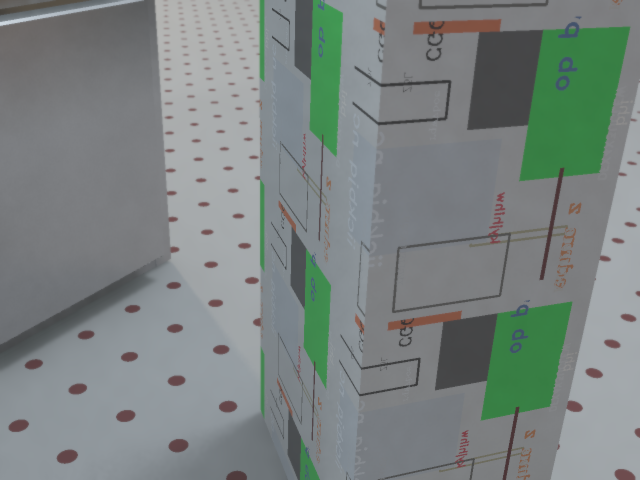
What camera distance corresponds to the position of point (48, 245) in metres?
0.314

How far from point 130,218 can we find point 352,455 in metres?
0.197

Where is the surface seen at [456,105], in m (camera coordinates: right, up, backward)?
(0.027, 0.027, -0.154)

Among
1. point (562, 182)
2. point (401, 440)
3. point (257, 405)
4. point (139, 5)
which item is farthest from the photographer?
point (139, 5)

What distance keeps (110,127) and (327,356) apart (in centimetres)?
17.2

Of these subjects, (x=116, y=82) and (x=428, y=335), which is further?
(x=116, y=82)

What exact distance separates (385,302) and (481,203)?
30 millimetres

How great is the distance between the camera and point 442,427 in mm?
194

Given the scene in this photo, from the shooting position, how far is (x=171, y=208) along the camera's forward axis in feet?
1.519

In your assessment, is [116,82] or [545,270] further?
[116,82]

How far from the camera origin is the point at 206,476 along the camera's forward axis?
0.266m

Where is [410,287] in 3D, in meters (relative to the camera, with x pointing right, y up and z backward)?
(0.020, -0.011, -0.171)

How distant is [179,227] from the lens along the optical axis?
440 mm

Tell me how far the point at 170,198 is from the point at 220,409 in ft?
0.682

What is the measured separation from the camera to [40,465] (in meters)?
0.268

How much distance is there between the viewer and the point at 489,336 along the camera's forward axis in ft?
0.608

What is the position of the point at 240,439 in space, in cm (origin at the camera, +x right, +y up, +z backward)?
(-2.9, -7.4, -28.3)

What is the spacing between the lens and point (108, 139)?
12.86 inches

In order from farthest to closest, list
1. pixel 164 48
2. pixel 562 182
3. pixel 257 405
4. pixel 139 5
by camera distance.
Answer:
pixel 164 48 → pixel 139 5 → pixel 257 405 → pixel 562 182

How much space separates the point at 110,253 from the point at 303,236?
16.3 cm

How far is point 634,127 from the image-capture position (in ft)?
2.086

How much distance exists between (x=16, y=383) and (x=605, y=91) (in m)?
0.250
